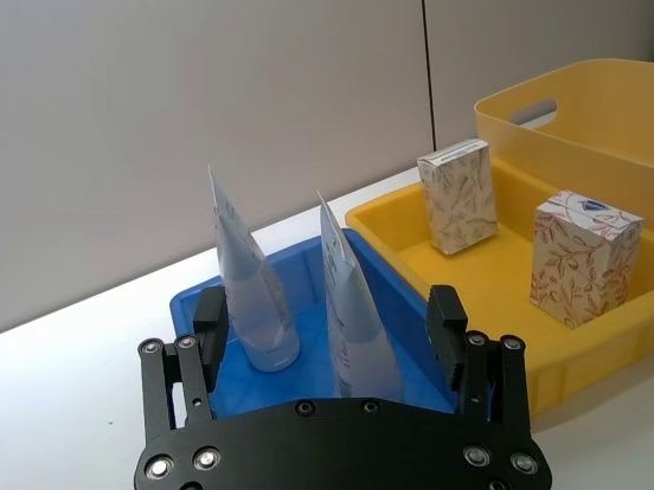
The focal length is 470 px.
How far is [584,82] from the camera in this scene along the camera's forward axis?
559 millimetres

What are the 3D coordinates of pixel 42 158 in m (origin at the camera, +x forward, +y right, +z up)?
(0.409, -0.257, 0.079)

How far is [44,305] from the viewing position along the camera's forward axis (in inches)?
18.78

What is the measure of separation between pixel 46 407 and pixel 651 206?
0.494 meters

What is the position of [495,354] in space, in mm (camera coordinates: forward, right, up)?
(154, 55, -36)

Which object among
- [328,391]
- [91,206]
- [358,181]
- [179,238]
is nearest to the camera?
[328,391]

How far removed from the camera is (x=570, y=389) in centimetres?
31.0

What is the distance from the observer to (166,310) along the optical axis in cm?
46.1

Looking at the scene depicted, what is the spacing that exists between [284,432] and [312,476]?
0.014 m

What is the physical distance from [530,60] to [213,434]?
67.4 centimetres

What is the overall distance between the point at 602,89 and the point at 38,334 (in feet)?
2.209

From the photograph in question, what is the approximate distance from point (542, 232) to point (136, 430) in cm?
34.1

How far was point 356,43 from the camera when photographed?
508 mm

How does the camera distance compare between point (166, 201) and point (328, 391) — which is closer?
point (328, 391)

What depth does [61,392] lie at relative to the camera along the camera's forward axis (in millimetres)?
385

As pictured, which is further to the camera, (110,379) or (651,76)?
(651,76)

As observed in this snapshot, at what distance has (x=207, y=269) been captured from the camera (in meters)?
0.507

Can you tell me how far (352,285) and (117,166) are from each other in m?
0.324

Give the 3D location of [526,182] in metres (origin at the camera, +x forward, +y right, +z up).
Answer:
(0.435, 0.184, 0.057)

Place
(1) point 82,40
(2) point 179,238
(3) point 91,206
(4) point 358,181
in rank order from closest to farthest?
(1) point 82,40, (3) point 91,206, (2) point 179,238, (4) point 358,181

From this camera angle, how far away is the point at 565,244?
0.341 meters

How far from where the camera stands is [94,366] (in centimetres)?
40.6

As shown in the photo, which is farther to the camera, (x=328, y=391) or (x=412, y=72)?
(x=412, y=72)
